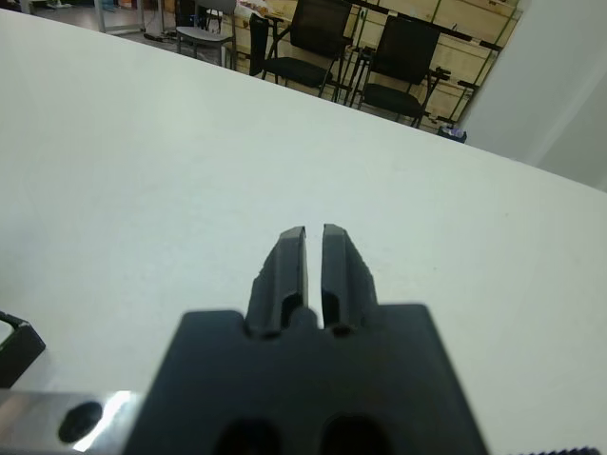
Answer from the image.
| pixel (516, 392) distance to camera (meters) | 0.157 |
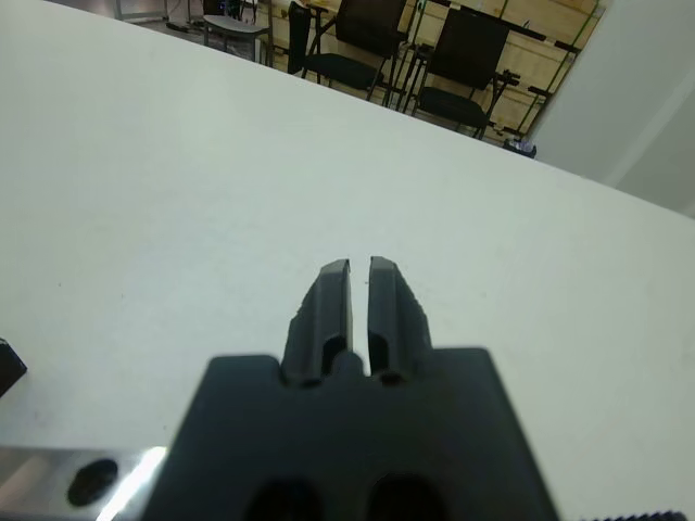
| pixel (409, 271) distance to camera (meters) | 0.238 |
